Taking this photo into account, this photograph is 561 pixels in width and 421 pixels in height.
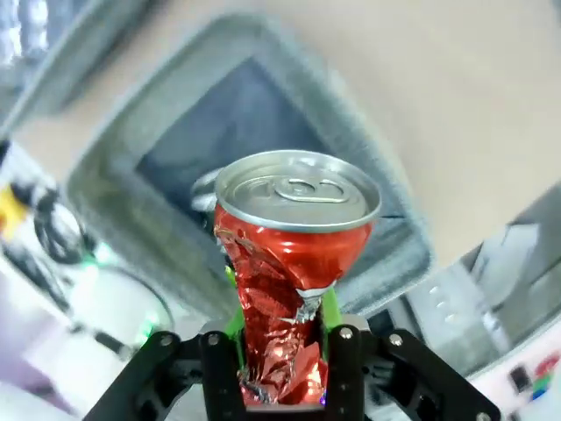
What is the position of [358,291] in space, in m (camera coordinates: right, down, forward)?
(0.081, 0.077, 0.316)

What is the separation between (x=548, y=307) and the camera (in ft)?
6.292

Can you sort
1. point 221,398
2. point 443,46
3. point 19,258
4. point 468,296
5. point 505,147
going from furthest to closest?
point 468,296, point 19,258, point 505,147, point 443,46, point 221,398

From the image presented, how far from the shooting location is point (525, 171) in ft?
1.048

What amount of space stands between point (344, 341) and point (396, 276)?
0.226 metres

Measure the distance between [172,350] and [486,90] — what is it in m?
0.356

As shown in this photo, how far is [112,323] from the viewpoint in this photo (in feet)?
1.462

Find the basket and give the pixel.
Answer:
(367, 167)

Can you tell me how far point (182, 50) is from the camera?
7.01 inches

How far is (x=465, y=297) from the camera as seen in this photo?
1.300m

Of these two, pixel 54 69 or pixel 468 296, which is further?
pixel 468 296

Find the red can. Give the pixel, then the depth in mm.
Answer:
(294, 263), 102 mm

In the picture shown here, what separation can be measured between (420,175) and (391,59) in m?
0.129

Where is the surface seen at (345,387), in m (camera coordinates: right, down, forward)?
(0.018, 0.048, 0.079)

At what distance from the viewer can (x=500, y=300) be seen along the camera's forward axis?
5.566 feet

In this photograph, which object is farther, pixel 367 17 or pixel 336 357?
pixel 367 17

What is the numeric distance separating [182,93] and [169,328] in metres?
0.511

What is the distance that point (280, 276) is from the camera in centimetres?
10.6

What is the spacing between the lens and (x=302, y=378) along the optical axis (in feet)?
0.361
